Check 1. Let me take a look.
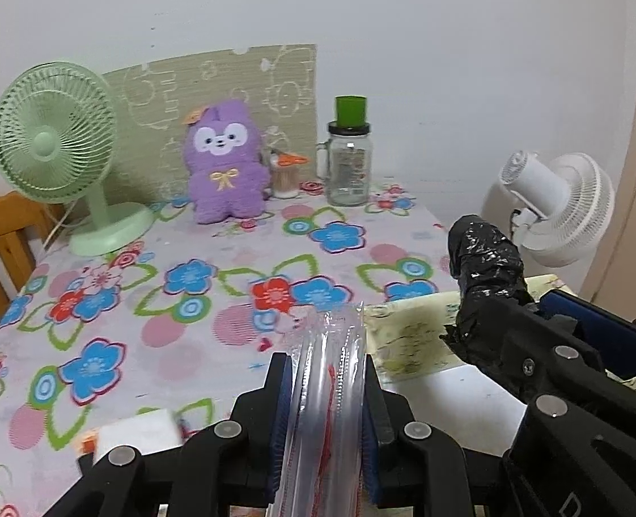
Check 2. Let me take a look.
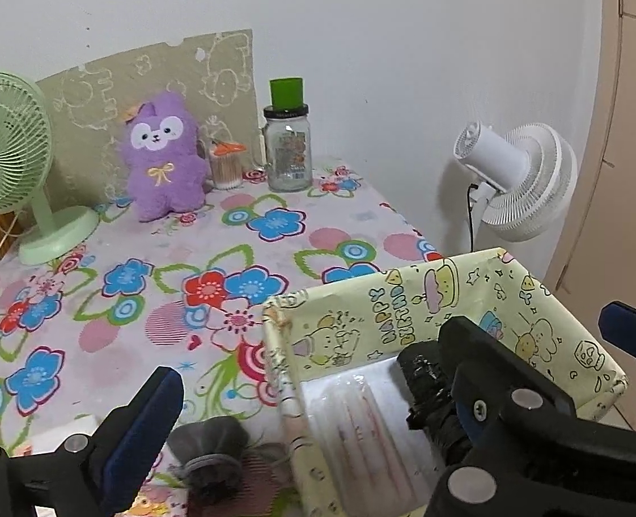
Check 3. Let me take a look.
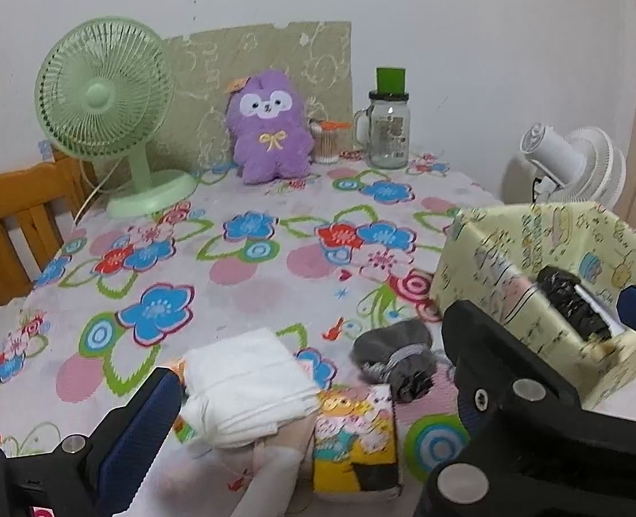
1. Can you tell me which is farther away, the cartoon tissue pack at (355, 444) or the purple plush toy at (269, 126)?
purple plush toy
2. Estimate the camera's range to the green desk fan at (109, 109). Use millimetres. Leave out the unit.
382
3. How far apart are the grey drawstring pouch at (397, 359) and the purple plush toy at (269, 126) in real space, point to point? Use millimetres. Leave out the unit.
466
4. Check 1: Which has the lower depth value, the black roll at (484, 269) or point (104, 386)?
black roll at (484, 269)
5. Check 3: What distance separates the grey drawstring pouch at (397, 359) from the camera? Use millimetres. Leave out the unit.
216
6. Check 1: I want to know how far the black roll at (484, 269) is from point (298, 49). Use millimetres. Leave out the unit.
602
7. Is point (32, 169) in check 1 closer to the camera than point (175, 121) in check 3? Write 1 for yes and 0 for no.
1
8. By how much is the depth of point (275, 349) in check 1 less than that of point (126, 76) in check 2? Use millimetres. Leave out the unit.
165
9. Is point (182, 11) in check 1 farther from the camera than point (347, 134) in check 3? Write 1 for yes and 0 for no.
0
